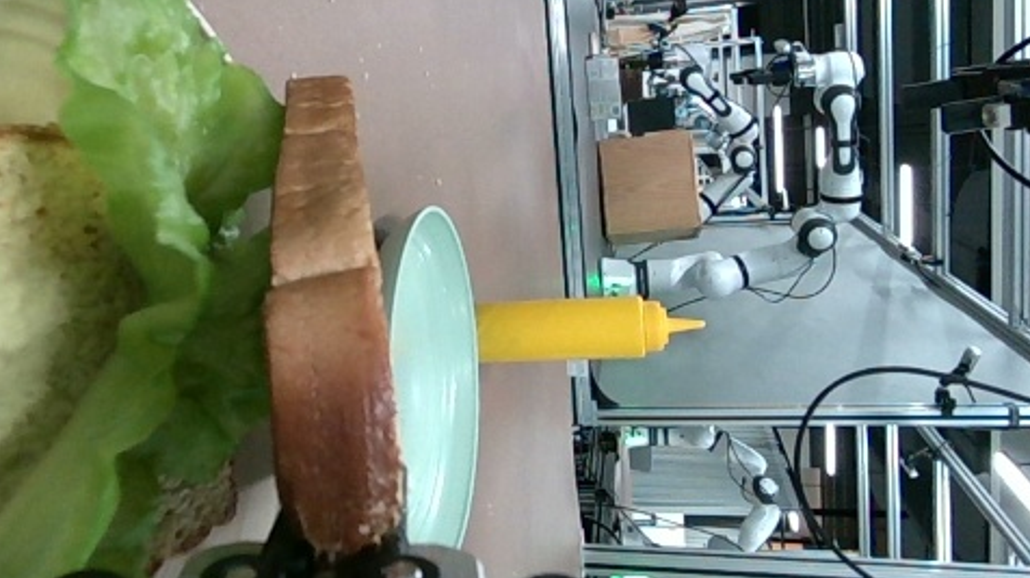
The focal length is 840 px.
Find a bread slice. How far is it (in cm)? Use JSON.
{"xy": [340, 475], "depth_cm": 12.0}
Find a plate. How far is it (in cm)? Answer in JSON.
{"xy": [427, 295], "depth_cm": 51.1}
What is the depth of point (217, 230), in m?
0.202
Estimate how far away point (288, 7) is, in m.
0.357
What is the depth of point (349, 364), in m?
0.120
